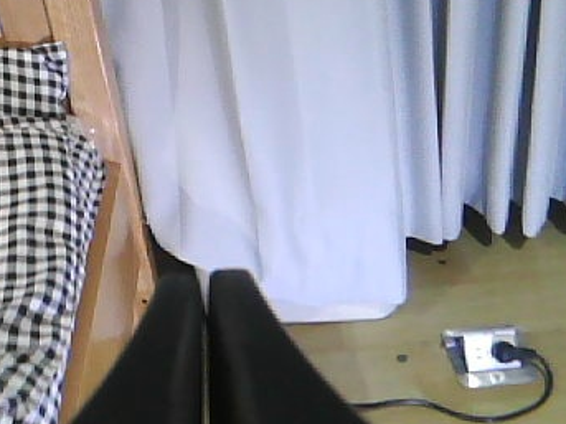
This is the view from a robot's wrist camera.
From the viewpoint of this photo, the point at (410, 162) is 144 centimetres away.
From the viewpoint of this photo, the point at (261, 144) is 120 centimetres away.
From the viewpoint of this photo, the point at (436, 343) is 141 centimetres away.
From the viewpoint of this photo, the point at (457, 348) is 138 centimetres away.
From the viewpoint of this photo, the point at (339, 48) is 118 centimetres away.
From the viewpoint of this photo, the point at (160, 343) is 10 centimetres away.
